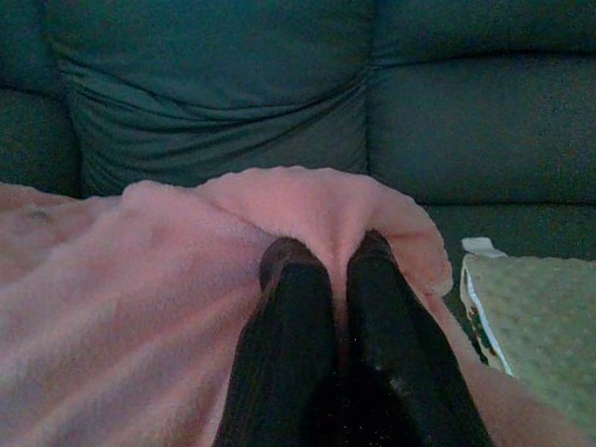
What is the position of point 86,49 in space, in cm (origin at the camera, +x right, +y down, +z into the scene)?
(-30.0, -23.9, 52.7)

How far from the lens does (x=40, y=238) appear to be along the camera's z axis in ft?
0.441

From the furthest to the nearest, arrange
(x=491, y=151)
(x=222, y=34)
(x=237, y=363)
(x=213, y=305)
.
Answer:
(x=491, y=151) > (x=222, y=34) > (x=213, y=305) > (x=237, y=363)

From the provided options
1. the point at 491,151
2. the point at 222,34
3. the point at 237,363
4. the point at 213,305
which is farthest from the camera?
the point at 491,151

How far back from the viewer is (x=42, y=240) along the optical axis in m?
0.133

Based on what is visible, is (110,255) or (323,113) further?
(323,113)

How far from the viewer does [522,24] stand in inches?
21.49

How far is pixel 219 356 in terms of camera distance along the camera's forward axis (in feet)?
0.273

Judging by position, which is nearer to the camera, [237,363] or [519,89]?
[237,363]

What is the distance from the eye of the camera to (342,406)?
0.067m

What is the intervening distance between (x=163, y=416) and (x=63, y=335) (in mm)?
31

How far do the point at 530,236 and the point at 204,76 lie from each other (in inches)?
20.53

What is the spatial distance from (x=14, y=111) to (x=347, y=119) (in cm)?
51.0

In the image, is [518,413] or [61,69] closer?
[518,413]

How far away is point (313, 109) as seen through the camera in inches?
22.68

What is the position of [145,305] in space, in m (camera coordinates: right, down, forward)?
(-0.038, 0.021, 0.092)

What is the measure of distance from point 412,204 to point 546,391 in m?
0.304

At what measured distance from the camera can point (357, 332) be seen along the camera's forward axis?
65 millimetres

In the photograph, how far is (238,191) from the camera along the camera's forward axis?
116 millimetres

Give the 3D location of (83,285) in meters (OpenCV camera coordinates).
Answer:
(-0.056, 0.017, 0.098)

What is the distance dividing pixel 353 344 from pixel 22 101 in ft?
2.348

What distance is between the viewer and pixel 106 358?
8.2 cm

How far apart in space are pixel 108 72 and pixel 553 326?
0.631m
